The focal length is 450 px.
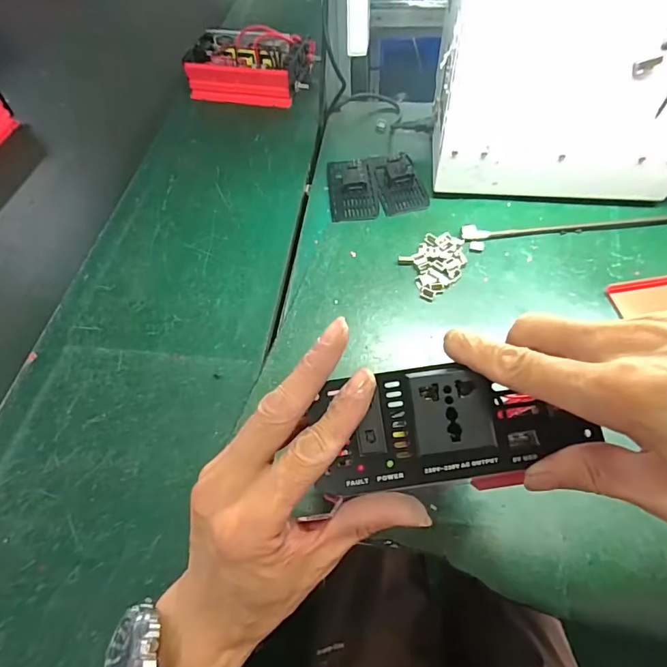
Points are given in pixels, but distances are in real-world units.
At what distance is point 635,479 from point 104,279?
624mm

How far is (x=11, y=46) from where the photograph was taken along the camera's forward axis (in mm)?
1157

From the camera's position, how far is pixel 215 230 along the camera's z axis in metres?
0.660

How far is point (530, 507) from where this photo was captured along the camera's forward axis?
42.8 centimetres

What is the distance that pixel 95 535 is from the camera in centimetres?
43.1

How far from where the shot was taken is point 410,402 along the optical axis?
22.5 cm

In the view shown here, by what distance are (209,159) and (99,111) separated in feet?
1.550

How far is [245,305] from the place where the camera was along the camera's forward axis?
1.903 ft

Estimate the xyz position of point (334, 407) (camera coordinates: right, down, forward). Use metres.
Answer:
(0.000, 0.035, 0.216)

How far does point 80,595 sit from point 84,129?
90.5 cm

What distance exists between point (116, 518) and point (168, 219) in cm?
42.4

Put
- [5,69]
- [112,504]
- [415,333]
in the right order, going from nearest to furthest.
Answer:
[112,504] < [415,333] < [5,69]

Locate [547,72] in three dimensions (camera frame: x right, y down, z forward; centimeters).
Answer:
(24.8, -30.2, 52.3)

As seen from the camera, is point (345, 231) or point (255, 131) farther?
point (255, 131)

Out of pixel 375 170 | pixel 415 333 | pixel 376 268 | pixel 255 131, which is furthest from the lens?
pixel 255 131

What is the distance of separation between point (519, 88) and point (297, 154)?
0.351 m

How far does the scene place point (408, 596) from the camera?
1.834 feet

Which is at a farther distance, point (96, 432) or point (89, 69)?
point (89, 69)

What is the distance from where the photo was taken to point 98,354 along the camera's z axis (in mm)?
546

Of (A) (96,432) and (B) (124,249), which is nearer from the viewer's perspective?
(A) (96,432)

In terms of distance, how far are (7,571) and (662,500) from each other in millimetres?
514

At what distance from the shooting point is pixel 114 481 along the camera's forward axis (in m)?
0.459

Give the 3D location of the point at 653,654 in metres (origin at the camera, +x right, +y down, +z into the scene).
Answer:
(0.654, 0.656, 0.925)
